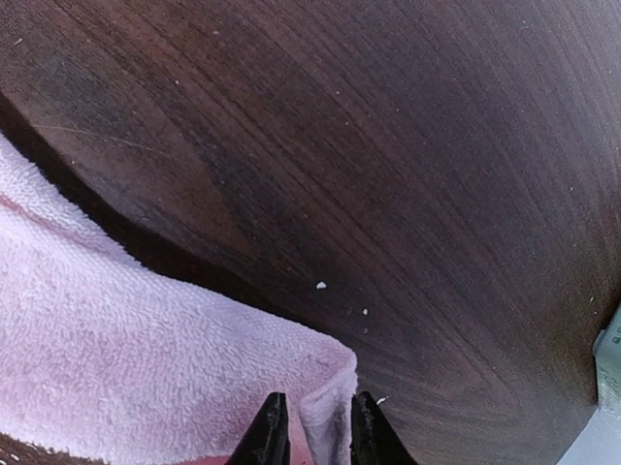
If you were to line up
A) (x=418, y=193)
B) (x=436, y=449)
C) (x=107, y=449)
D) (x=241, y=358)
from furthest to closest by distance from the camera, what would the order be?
(x=436, y=449)
(x=418, y=193)
(x=241, y=358)
(x=107, y=449)

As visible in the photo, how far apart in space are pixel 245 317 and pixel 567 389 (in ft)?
0.967

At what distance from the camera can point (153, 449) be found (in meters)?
0.068

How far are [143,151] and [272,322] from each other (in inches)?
2.60

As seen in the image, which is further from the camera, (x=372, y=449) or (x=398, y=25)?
(x=398, y=25)

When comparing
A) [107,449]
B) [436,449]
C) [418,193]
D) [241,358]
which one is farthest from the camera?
[436,449]

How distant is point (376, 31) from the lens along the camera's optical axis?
10.1cm

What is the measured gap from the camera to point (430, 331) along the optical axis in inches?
5.21

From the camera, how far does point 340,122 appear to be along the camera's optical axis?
0.103m

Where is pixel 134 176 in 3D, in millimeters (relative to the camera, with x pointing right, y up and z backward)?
(-53, 16, -86)

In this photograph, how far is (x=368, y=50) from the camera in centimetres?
10.2

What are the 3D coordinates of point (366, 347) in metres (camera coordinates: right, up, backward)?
(0.020, -0.046, -0.122)

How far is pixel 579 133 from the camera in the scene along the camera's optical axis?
15.1 centimetres

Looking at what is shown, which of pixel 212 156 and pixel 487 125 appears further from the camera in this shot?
pixel 487 125

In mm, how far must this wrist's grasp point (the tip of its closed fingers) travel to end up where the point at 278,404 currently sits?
17

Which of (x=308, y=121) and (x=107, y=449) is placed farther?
(x=308, y=121)

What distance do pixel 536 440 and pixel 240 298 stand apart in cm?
30.5

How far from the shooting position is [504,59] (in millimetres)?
122

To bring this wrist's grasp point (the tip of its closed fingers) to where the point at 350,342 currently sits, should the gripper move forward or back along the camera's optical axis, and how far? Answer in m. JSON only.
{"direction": "forward", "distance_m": 0.028}

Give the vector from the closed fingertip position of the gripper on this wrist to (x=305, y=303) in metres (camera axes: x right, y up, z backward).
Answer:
(-0.005, 0.029, -0.019)

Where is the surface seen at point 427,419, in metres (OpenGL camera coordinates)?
(0.058, -0.099, -0.146)

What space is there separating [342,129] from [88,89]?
0.082m

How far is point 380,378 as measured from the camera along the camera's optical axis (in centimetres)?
12.8

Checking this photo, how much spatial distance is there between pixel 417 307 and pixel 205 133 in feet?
0.335

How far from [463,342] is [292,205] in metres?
0.107

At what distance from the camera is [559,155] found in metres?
0.145

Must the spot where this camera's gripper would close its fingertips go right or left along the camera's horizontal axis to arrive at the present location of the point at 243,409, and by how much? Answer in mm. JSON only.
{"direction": "left", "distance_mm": 23}
